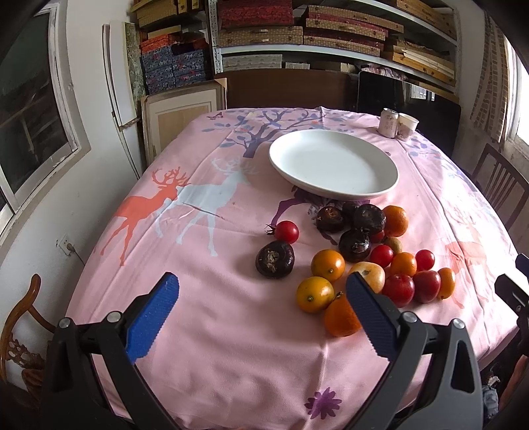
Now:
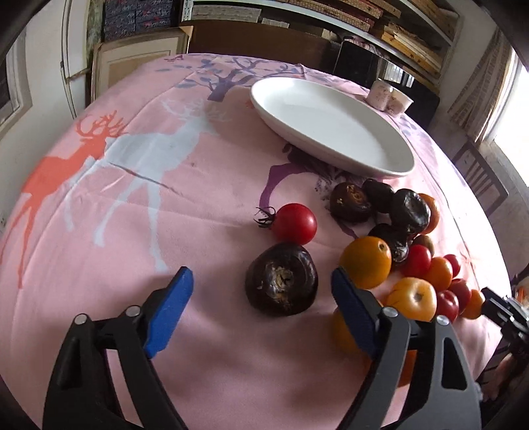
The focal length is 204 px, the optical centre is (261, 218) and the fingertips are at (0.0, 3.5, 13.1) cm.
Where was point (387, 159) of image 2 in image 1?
[377, 183]
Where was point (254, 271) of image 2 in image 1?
[259, 254]
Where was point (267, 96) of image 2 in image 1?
[283, 151]
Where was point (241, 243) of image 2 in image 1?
[257, 243]
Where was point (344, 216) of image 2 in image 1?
[325, 228]
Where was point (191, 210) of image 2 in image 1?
[232, 228]
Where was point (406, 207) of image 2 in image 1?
[363, 216]
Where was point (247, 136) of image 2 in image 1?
[268, 182]
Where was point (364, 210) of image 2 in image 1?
[336, 222]
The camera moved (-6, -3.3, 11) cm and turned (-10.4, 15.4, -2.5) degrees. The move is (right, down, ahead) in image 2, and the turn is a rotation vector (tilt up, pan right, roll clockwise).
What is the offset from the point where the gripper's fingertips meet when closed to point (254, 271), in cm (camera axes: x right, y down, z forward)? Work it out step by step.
Match in image 1: (259, 254)
Lens distortion: small
With the camera's turn undone = (259, 254) rotated by (10.4, -15.4, 2.5) degrees = (202, 216)
Disparity in y = 216 - 271 = -55 px
Pixels from centre = 216 - 218 = -2 px
Depth = (focal length * move down - pixels from centre * move ahead) / disparity = (204 * (-3.3) - (-2) * 11) / (-55) = (-673.2 - (-22)) / (-55) = -651.2 / (-55) = 11.8 cm
Right of the camera = (x - centre x) * depth / focal length = (254 - 261) * 11.8 / 204 = -0.4 cm
Down from the camera = (y - centre y) * depth / focal length = (271 - 218) * 11.8 / 204 = 3.1 cm
Offset = (right, down, depth) - fingertips = (-0.4, 3.1, 11.8) - (0.0, 3.5, 13.1) = (-0.4, -0.4, -1.3) cm
Is that point where the fingertips would close? yes
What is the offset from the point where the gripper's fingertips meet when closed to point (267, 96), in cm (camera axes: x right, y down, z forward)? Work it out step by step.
Match in image 1: (283, 151)
Lens distortion: large, but it has little effect on this depth
With the camera's turn undone = (283, 151) rotated by (10.4, -15.4, 2.5) degrees = (231, 106)
Disparity in x = 231 - 267 = -36 px
Pixels from centre = 231 - 261 = -30 px
Depth = (focal length * move right - pixels from centre * move ahead) / disparity = (204 * (-6) - (-30) * 11) / (-36) = (-1224 - (-330)) / (-36) = -894 / (-36) = 24.8 cm
Right of the camera ≈ 0.9 cm
Down from the camera ≈ -16.9 cm
Offset = (right, down, depth) - fingertips = (0.9, -16.9, 24.8) - (0.0, 3.5, 13.1) = (0.9, -20.4, 11.7) cm
Is that point where the fingertips would close? no
